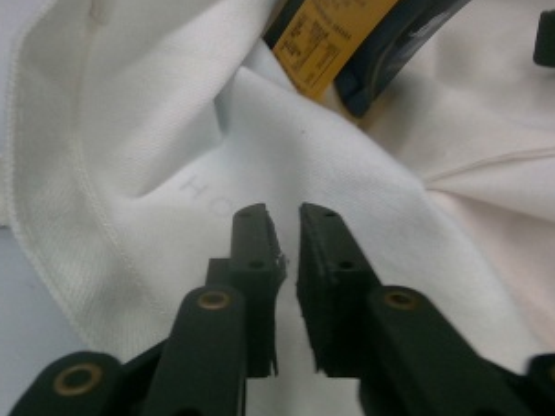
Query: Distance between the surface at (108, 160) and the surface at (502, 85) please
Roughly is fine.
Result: 19 cm
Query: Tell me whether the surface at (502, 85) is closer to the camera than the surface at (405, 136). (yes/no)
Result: No
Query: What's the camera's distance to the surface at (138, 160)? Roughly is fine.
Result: 11 cm
